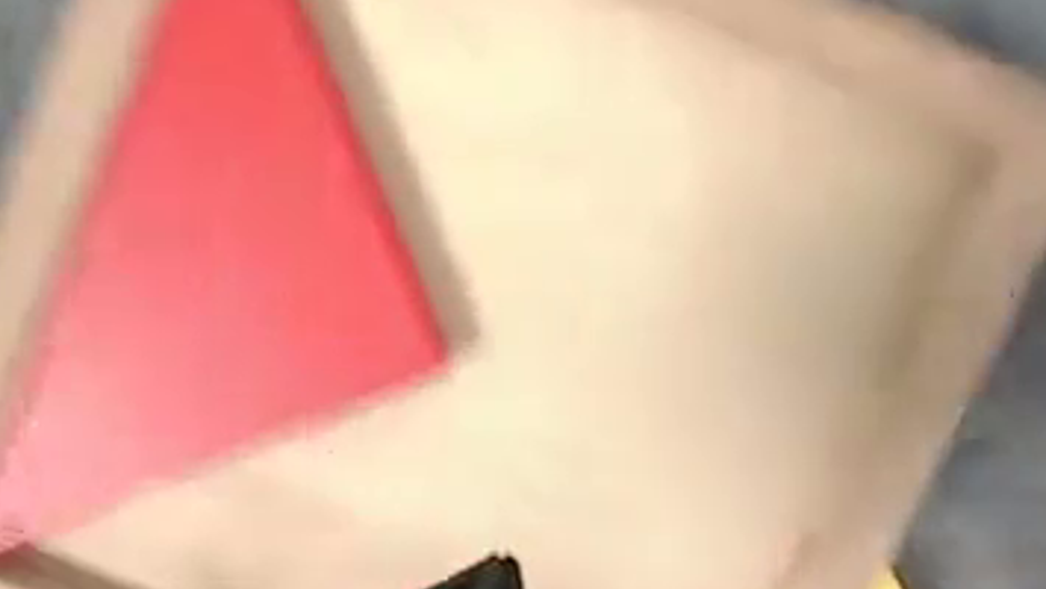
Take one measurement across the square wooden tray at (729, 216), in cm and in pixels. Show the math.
Real size: about 12.4 cm
Opposite edges: (18, 146), (902, 529)
Size in the image = sqrt((902 - 18)^2 + (529 - 146)^2) = 963 px
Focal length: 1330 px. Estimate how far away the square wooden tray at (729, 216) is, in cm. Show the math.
Depth = focal length * real size / size in the image = 1330 * 12.4 / 963 = 17.1 cm
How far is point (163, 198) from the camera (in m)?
0.171
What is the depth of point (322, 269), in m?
0.172
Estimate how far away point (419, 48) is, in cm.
17.1
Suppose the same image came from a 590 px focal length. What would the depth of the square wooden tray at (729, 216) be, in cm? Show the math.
Depth = focal length * real size / size in the image = 590 * 12.4 / 963 = 7.6 cm
